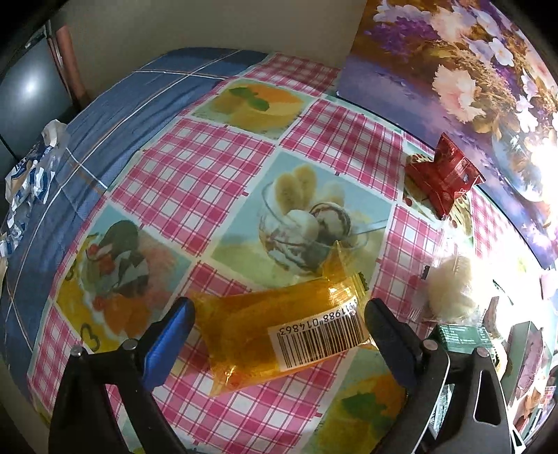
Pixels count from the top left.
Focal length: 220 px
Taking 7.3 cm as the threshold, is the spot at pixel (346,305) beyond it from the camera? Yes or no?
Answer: Yes.
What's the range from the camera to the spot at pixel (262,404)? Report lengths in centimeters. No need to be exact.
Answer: 11 cm.
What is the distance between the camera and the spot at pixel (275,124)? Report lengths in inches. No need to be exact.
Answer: 8 in.
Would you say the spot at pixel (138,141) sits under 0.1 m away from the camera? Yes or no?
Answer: No.
